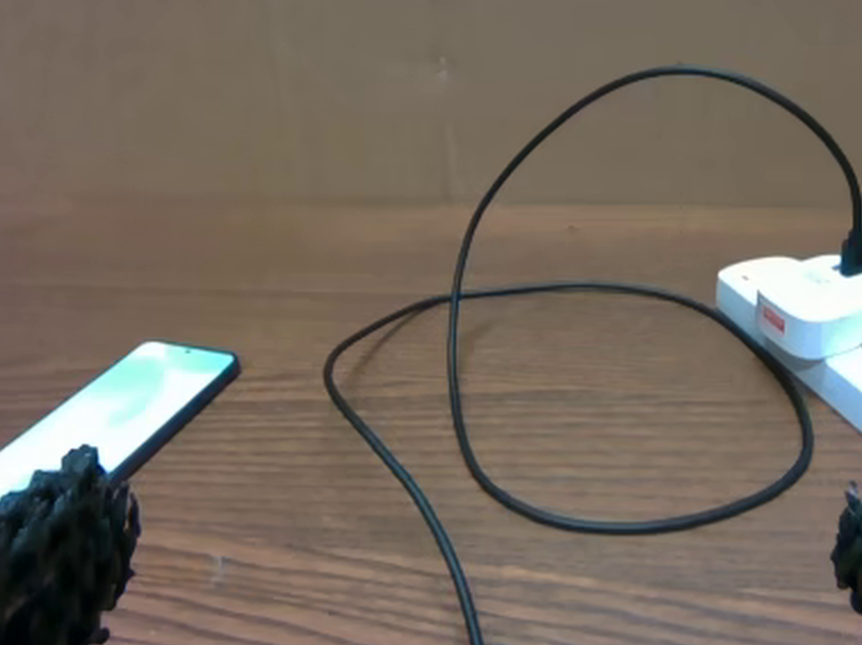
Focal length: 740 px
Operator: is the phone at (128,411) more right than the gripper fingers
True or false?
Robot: False.
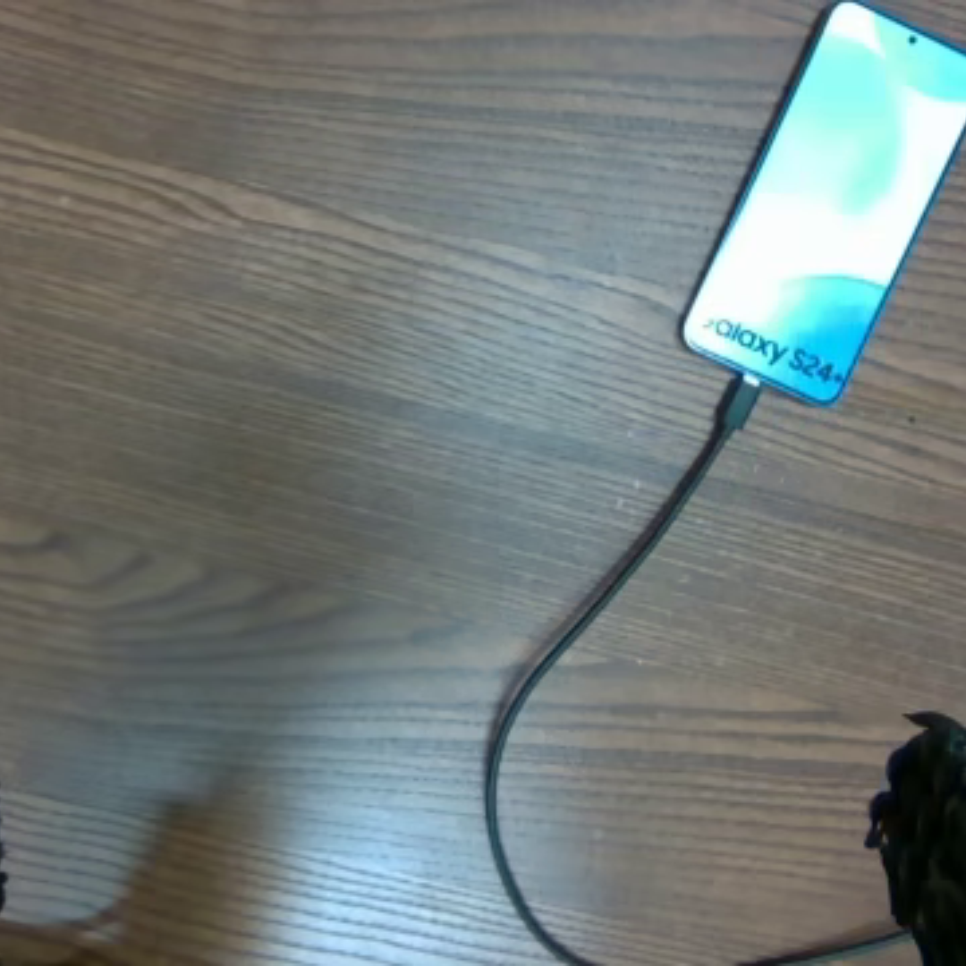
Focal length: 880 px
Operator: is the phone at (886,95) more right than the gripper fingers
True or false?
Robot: True.
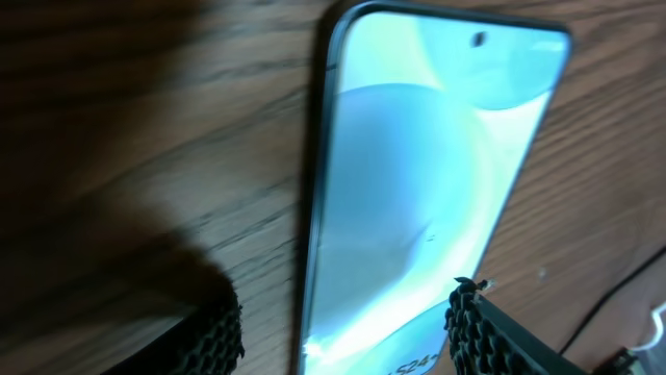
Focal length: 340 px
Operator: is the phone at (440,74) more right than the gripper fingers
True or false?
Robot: True.
